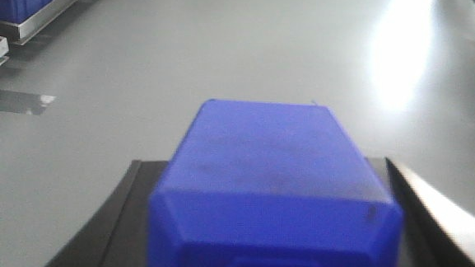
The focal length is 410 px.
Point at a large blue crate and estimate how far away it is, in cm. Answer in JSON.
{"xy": [266, 198], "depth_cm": 7.2}
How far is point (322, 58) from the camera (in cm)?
215.0
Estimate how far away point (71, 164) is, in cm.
144.1
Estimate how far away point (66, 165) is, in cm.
143.6
